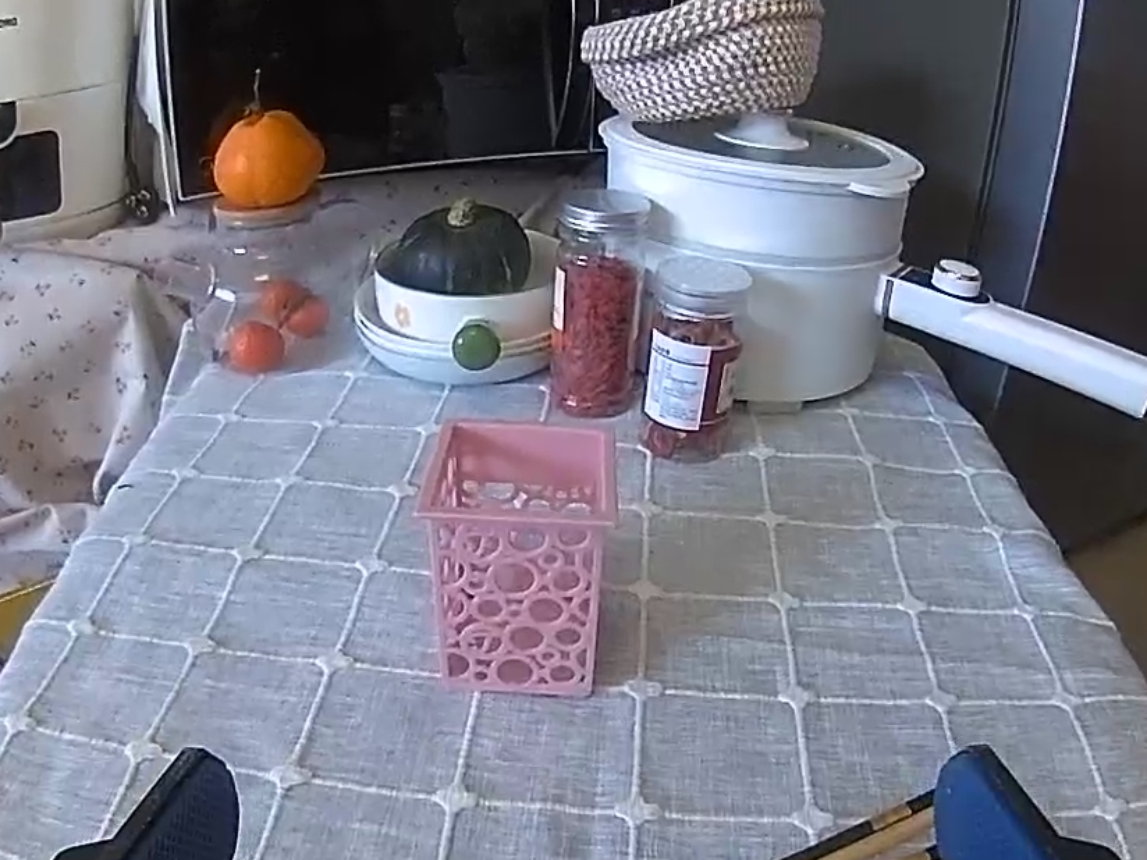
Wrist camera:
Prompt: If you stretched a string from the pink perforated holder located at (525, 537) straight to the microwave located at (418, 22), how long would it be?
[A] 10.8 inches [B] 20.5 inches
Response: [B]

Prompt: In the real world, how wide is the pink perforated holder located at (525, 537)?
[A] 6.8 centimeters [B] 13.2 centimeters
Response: [A]

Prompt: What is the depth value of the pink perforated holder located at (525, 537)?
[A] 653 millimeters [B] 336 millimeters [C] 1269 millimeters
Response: [B]

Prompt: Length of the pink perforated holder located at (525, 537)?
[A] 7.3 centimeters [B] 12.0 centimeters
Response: [B]

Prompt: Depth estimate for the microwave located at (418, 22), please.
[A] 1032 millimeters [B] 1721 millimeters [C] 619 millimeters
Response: [C]

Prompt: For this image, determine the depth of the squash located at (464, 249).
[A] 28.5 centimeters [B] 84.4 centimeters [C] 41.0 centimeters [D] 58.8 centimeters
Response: [D]

